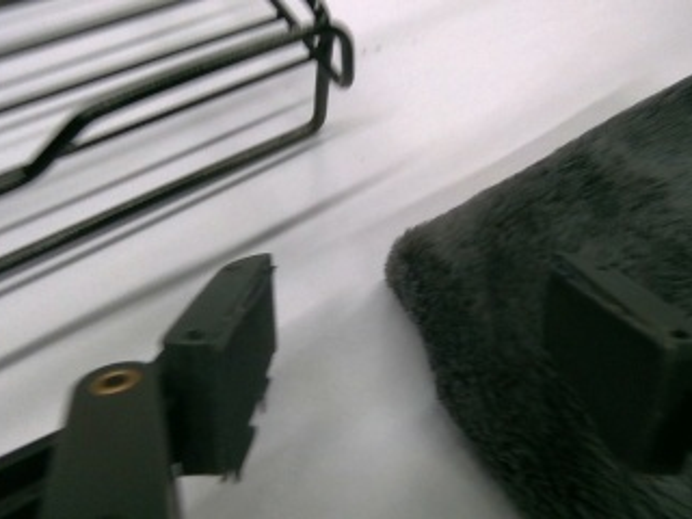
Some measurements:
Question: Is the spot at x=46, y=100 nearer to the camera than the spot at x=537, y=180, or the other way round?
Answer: The spot at x=537, y=180.

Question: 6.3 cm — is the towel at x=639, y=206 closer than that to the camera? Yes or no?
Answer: No.

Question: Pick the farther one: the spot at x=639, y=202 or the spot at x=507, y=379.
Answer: The spot at x=639, y=202.

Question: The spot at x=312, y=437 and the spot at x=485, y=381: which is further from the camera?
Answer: The spot at x=312, y=437.

